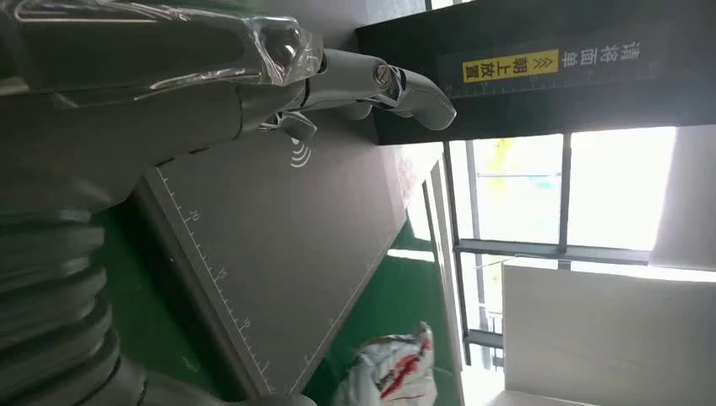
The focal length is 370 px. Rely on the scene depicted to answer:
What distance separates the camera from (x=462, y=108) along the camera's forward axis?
404 millimetres
